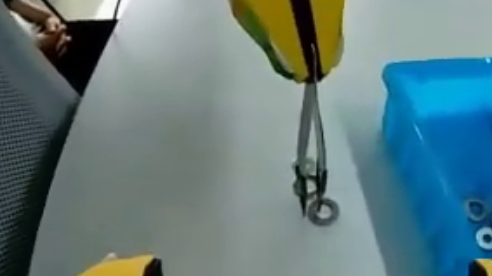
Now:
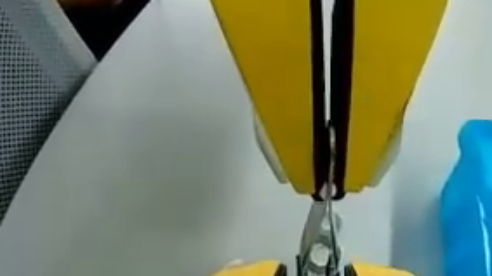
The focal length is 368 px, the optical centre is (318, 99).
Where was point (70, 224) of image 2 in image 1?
[100, 218]
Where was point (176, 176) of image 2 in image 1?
[178, 158]
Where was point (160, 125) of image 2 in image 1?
[153, 127]
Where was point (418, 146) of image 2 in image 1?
[356, 98]
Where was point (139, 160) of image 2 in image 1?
[144, 155]
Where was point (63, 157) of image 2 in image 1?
[76, 170]
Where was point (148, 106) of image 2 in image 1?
[137, 116]
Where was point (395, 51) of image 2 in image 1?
[330, 0]
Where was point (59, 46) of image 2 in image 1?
[46, 83]
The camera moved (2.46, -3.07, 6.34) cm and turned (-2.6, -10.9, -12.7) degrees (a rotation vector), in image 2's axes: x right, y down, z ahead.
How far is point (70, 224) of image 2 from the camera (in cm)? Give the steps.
In image 1: (100, 218)
Lens distortion: too large to triangulate
Depth ≈ 16.1 cm
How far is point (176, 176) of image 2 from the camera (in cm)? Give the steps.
In image 1: (178, 158)
Lens distortion: too large to triangulate
Depth ≈ 19.4 cm
